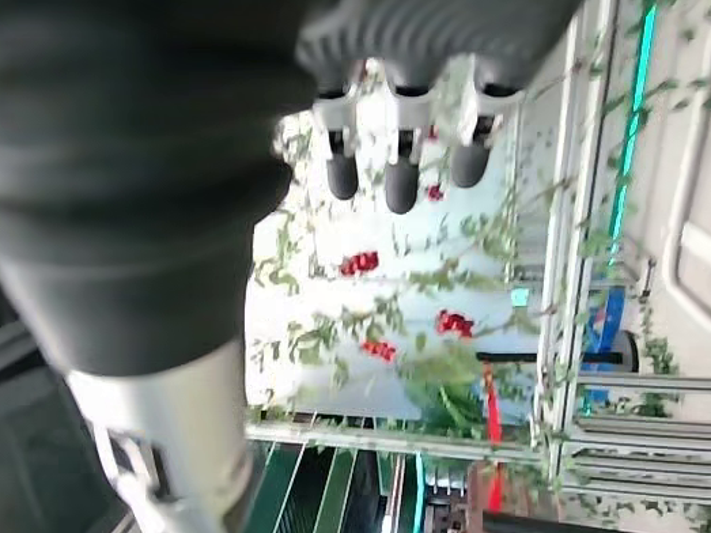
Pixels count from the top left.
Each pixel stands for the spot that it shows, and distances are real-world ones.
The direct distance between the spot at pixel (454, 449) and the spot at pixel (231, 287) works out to 126.6 cm.
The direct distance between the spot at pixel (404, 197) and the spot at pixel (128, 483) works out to 13.9 cm.
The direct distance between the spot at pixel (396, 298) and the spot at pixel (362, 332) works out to 14.0 cm.
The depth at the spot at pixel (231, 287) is 7.6 cm.
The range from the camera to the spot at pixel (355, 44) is 7.4 cm.
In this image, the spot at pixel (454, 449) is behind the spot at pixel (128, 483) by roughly 111.3 cm.
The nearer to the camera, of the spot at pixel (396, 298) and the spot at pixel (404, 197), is the spot at pixel (404, 197).
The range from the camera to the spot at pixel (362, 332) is 123.2 cm.
